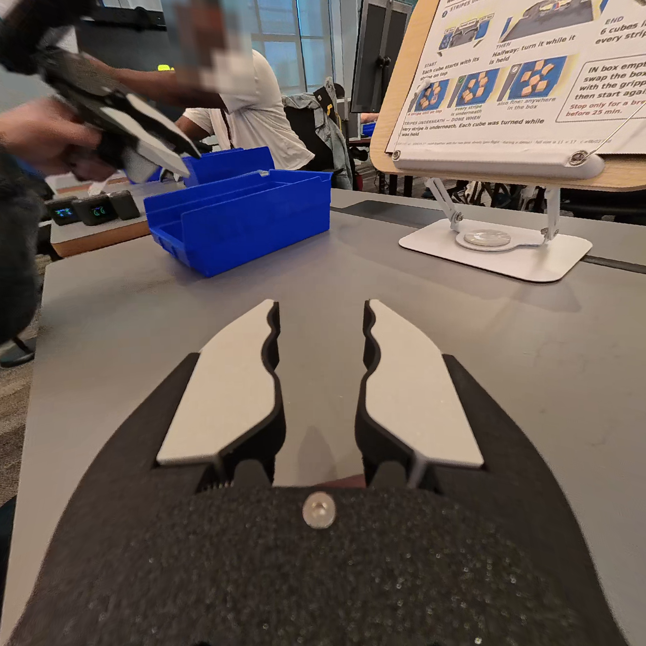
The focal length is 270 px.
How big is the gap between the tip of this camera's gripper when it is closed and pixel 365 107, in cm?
128.7

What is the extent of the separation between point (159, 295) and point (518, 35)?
0.52 m

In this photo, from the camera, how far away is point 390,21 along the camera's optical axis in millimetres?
954

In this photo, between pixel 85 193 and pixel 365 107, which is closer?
pixel 365 107

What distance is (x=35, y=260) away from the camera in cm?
32.9

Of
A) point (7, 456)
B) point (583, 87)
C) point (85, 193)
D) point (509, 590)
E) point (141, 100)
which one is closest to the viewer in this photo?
point (509, 590)

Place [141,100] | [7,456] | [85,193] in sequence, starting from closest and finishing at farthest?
1. [141,100]
2. [7,456]
3. [85,193]

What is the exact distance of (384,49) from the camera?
39.26 inches

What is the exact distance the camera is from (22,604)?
0.451 feet

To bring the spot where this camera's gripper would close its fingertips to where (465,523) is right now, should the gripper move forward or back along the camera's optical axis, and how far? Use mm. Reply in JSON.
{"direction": "back", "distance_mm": 96}

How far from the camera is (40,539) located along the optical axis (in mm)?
160

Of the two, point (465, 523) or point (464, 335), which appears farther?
point (464, 335)

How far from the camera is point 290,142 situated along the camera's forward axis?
1.28 metres

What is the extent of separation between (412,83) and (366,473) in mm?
463

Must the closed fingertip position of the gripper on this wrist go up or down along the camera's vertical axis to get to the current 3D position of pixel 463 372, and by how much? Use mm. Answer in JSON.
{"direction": "down", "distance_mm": 25}

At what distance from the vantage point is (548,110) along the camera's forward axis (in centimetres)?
25.4

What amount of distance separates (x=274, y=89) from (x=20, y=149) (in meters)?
1.18

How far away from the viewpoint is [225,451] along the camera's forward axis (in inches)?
2.46

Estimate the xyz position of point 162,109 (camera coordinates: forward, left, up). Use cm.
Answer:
(268.8, 159.7, 212.1)

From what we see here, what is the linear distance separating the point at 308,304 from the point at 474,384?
10.45 inches

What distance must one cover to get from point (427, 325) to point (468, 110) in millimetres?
249

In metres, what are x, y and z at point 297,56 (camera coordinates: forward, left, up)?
(4.848, 0.460, 4.775)

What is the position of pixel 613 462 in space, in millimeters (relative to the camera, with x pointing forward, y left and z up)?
(161, -172, -82)

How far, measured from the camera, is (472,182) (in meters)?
1.88

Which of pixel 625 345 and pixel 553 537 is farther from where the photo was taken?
pixel 625 345

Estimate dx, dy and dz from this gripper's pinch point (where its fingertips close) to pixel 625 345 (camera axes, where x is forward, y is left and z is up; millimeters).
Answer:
(87, -258, -29)

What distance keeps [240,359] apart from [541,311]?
0.32 meters
